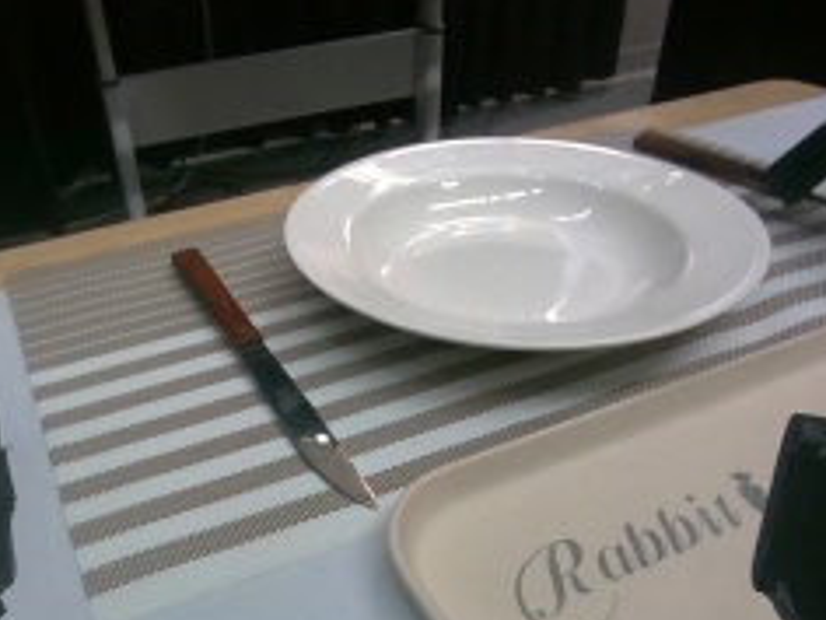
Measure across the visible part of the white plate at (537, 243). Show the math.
Actual size ≈ 20.5 cm
Edge pixels: (288, 245), (768, 245)
Size in the image = 768 − 288 = 480 px
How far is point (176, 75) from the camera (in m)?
1.662
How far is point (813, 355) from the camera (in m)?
0.304
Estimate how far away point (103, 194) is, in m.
2.044
